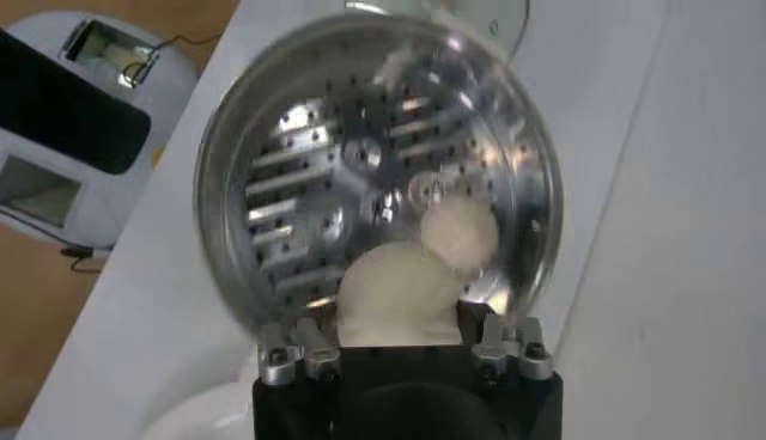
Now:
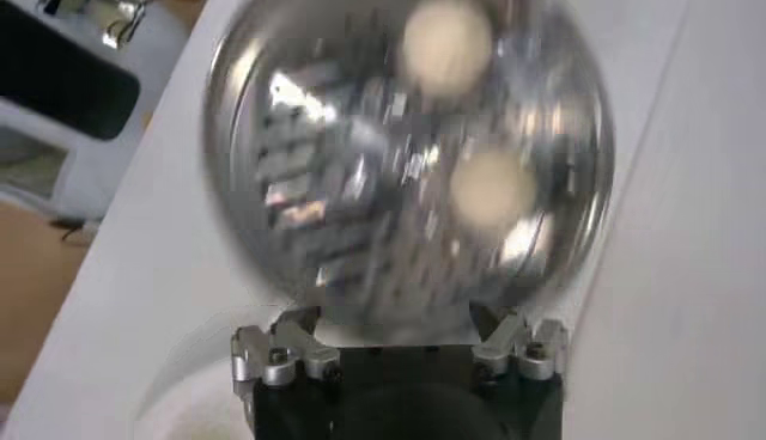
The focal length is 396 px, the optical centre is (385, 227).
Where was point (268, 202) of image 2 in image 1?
[257, 241]
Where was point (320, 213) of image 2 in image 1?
[304, 251]
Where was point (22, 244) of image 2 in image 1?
[33, 271]
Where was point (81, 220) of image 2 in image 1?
[91, 248]
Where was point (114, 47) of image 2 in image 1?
[129, 87]
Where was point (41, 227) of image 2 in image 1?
[52, 255]
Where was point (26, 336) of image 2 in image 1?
[33, 361]
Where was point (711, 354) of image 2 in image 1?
[688, 382]
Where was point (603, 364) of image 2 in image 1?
[582, 391]
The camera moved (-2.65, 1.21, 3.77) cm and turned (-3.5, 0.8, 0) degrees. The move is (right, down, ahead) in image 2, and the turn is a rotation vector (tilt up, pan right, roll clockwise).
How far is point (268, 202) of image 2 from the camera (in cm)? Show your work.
In image 1: (257, 241)
Lens distortion: small
Without the rotation = (257, 241) rotated by (3.5, -0.8, 0) degrees = (251, 217)
Shift in x = 251 − 268 = -17 px
Pixels from centre = 251 − 385 = -134 px
Depth = (focal length × move right − pixels from centre × move ahead) ÷ shift = (396 × (-2.65) − (-134) × 3.77) ÷ (-17) = (-1049.4 − (-505.18)) ÷ (-17) = -544.22 ÷ (-17) = 32.0 cm
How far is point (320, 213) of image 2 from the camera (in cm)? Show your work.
In image 1: (304, 251)
Lens distortion: small
Without the rotation = (304, 251) rotated by (3.5, -0.8, 0) degrees = (298, 227)
Shift in x = 298 − 320 = -22 px
Pixels from centre = 298 − 385 = -87 px
Depth = (focal length × move right − pixels from centre × move ahead) ÷ shift = (396 × (-2.65) − (-87) × 3.77) ÷ (-22) = (-1049.4 − (-327.99)) ÷ (-22) = -721.41 ÷ (-22) = 32.8 cm
